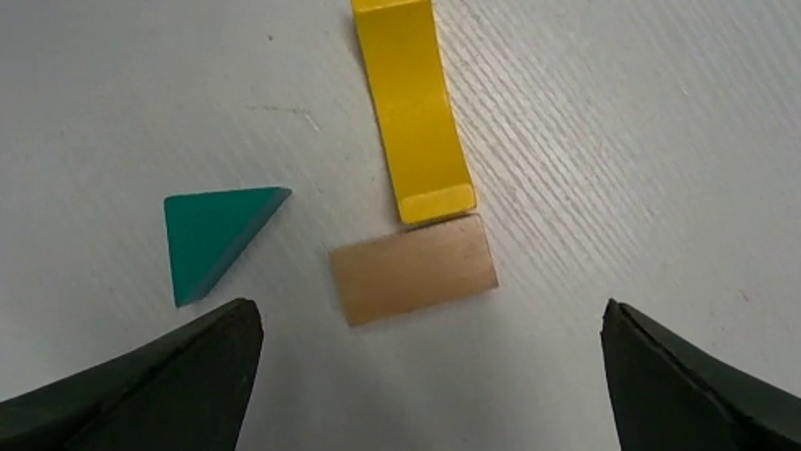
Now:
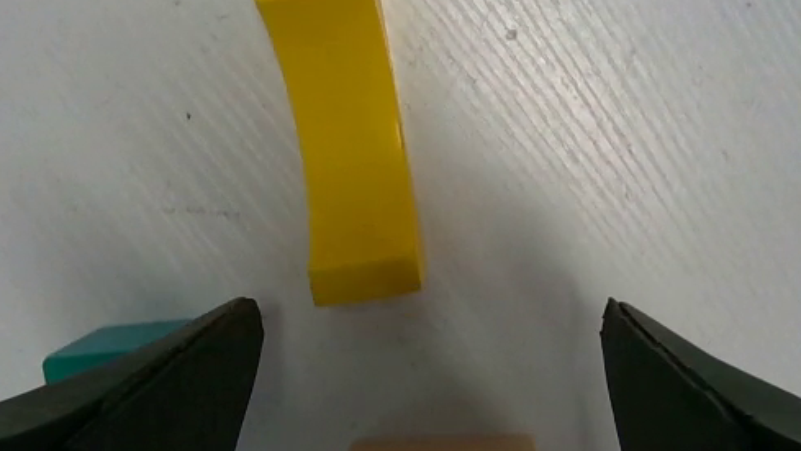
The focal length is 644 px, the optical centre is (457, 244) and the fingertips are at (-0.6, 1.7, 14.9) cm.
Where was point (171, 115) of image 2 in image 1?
[257, 37]
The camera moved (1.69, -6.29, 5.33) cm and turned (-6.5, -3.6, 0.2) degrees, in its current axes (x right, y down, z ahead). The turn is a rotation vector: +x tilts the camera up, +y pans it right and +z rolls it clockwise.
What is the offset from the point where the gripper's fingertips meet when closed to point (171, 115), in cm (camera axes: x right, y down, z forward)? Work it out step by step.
Match in image 1: (257, 37)
Lens distortion: small
Corrected for the turn = (257, 37) rotated by (6.5, 3.6, -0.2) degrees = (292, -42)
Shift in y = -42 - 115 = -157 px
Pixels from centre = -42 - 244 = -286 px
Depth = (focal length * move down - pixels from centre * move ahead) / shift = (644 * (-6.29) - (-286) * 5.33) / (-157) = (-4050.76 - (-1524.38)) / (-157) = -2526.38 / (-157) = 16.1 cm
Right of the camera = (x - centre x) * depth / focal length = (171 - 457) * 16.1 / 644 = -7.2 cm
Down from the camera = (y - centre y) * depth / focal length = (115 - 244) * 16.1 / 644 = -3.2 cm
Offset = (right, down, depth) - fingertips = (-7.2, -3.2, 16.1) - (-0.6, 1.7, 14.9) = (-6.6, -4.9, 1.2) cm
If I closed now, would that point be between the fingertips? no
